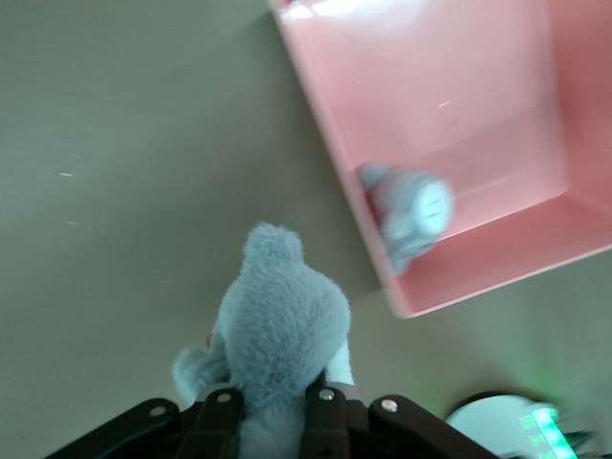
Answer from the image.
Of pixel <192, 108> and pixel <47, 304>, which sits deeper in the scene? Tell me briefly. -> Comparing how far pixel <192, 108> and pixel <47, 304> are from the camera, the farther is pixel <47, 304>.
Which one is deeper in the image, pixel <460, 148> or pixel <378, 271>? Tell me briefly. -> Out of pixel <378, 271> and pixel <460, 148>, the one further from the camera is pixel <378, 271>.
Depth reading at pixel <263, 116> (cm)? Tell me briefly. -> From where the picture was taken, pixel <263, 116> is about 37.7 cm away.
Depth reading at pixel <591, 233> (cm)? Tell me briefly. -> Pixel <591, 233> appears at a camera distance of 36.4 cm.
